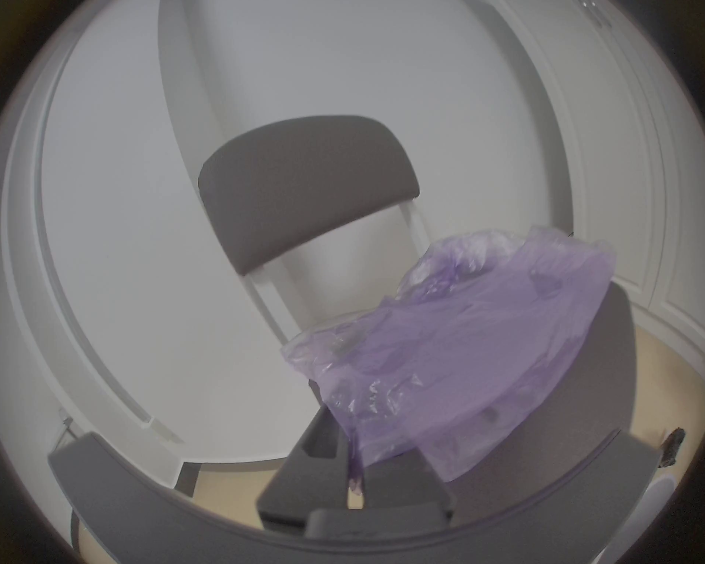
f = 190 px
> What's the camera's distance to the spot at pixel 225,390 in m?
0.341 m
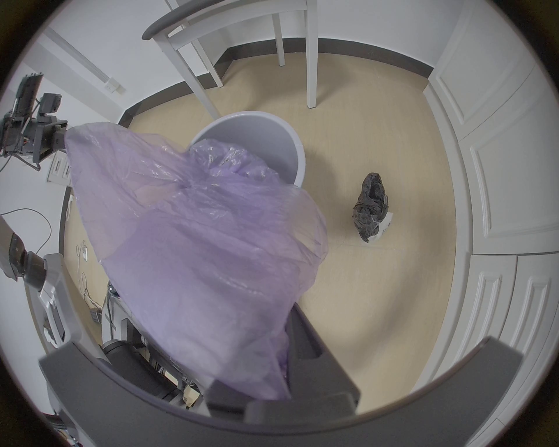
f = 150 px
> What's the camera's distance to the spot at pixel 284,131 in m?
0.222 m
